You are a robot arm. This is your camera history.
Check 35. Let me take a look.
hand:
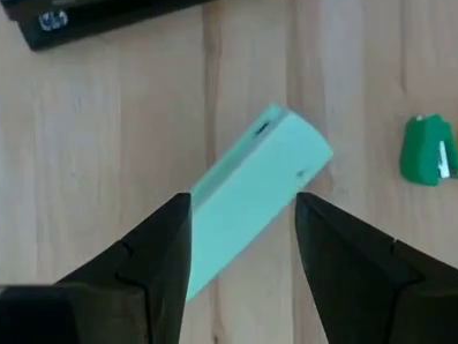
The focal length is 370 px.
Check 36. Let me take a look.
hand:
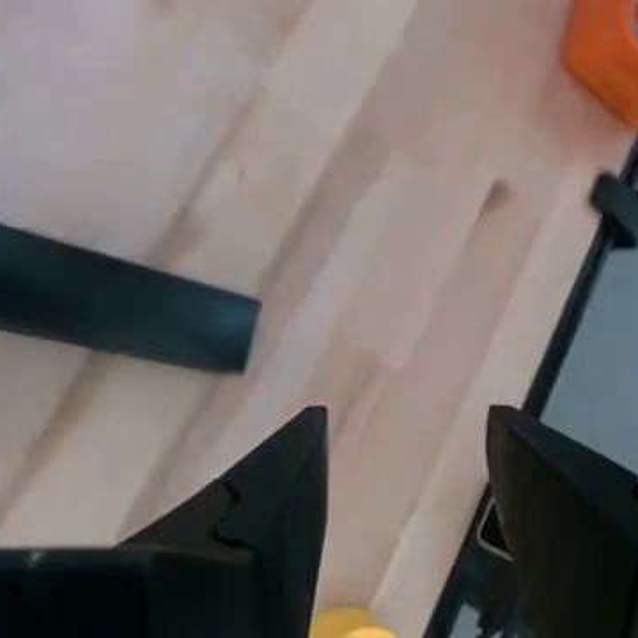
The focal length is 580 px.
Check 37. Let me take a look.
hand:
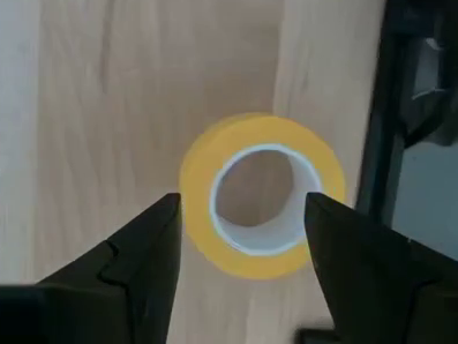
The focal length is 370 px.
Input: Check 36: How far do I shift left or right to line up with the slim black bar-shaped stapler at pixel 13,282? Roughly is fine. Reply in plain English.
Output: Roughly 113 millimetres to the left.
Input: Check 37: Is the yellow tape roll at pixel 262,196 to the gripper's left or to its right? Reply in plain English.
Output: Right for the yellow tape roll at pixel 262,196.
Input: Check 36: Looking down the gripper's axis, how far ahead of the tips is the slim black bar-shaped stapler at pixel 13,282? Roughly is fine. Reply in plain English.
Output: That'd be 70 millimetres.
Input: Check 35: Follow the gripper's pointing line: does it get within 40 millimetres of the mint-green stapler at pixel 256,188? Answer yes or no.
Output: yes
